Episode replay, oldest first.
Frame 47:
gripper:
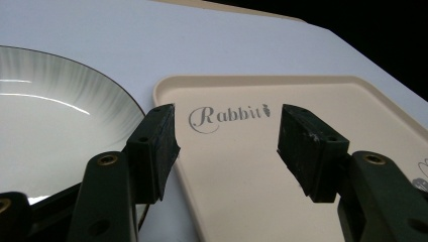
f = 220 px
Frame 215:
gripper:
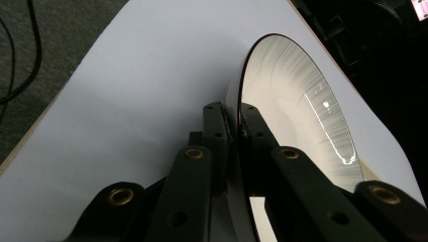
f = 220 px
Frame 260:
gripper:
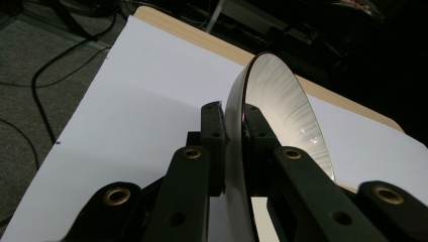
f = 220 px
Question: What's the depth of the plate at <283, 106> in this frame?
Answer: roughly 7.8in

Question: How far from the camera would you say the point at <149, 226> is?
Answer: roughly 1.9in

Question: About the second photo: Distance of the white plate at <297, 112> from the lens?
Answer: roughly 8.2in

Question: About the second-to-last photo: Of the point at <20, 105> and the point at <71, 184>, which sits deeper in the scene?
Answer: the point at <20, 105>

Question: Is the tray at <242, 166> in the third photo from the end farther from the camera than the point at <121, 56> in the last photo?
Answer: no

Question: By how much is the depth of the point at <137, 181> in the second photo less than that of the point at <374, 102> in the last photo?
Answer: 44.5in

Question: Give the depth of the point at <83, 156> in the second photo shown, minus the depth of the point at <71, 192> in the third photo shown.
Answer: -3.2in

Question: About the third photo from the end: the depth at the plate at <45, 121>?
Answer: roughly 6.1in

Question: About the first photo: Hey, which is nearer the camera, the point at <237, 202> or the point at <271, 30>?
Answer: the point at <237, 202>

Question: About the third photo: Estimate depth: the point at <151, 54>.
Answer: roughly 12.2in

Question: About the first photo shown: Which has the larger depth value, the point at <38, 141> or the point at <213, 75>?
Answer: the point at <213, 75>

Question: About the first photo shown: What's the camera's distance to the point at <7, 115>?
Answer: roughly 5.8in

